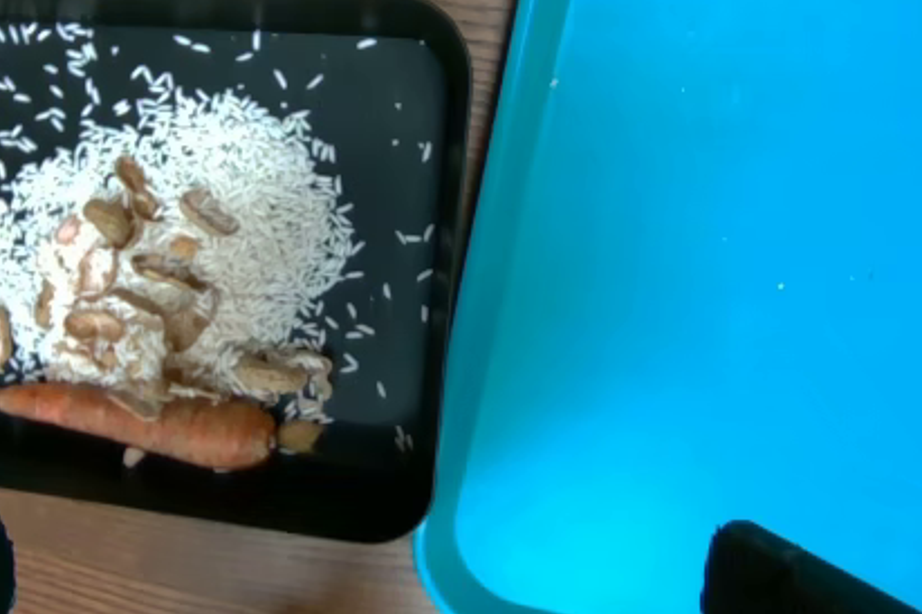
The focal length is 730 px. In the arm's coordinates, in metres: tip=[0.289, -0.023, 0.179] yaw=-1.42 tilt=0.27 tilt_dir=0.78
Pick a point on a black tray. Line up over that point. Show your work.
Black tray: pixel (346, 494)
Going straight down, the gripper lands at: (440, 271)
Offset right in the picture ≈ -0.034 m
Offset up in the picture ≈ -0.091 m
Picture right, in the arm's axes = (cos(yaw), sin(yaw)) = (cos(-1.42), sin(-1.42)) = (0.150, -0.989)
Picture up, in the arm's axes = (-sin(yaw), cos(yaw)) = (0.989, 0.150)
Move = offset right × picture right + offset up × picture up = -0.034 × (0.150, -0.989) + (-0.091) × (0.989, 0.150) = (-0.095, 0.020) m
Goal = tip + move = (0.289, -0.023) + (-0.095, 0.020) = (0.194, -0.003) m
Distance to move = √((-0.095)² + 0.020²) = 0.097 m
Already lined up (within 0.02 m)? 0.097 ≥ 0.02, so no
